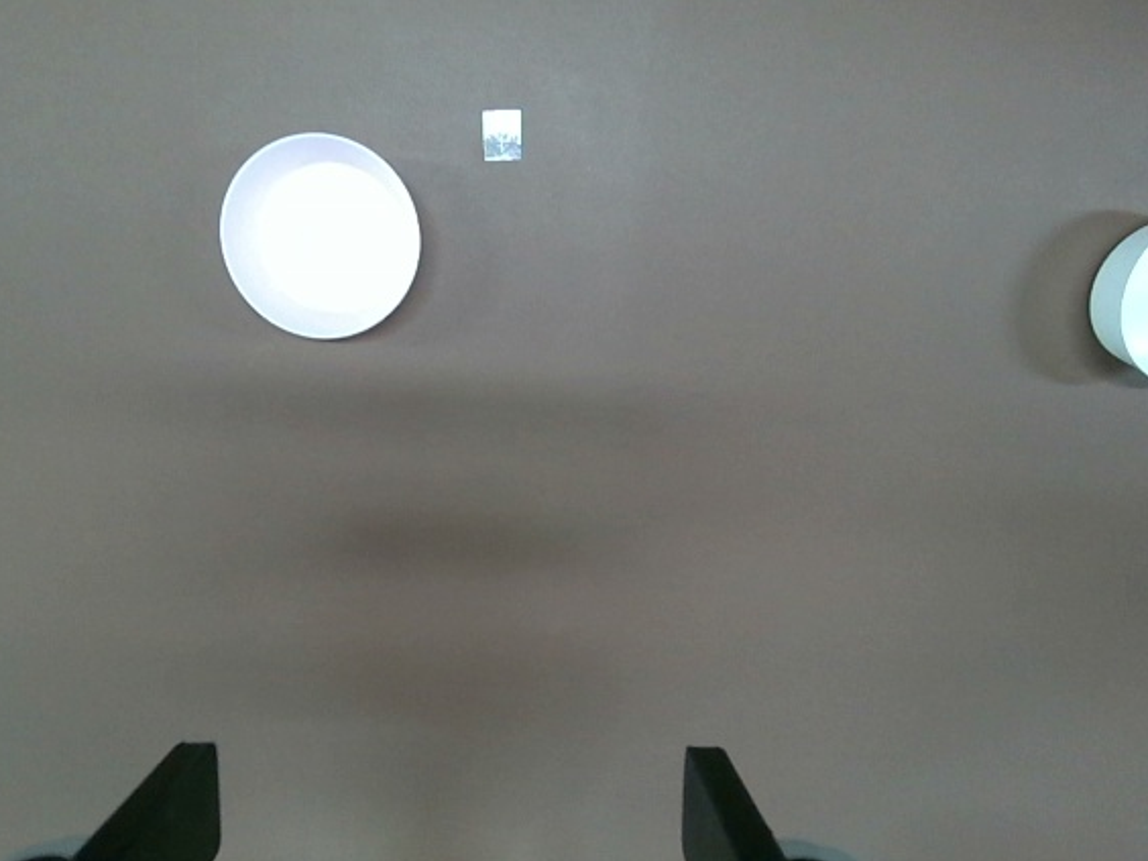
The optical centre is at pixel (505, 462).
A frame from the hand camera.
What would the coordinates of the small tag be in the camera's reference frame (x right, y down, z forward), in meters? -> (-0.001, -0.208, 0.499)
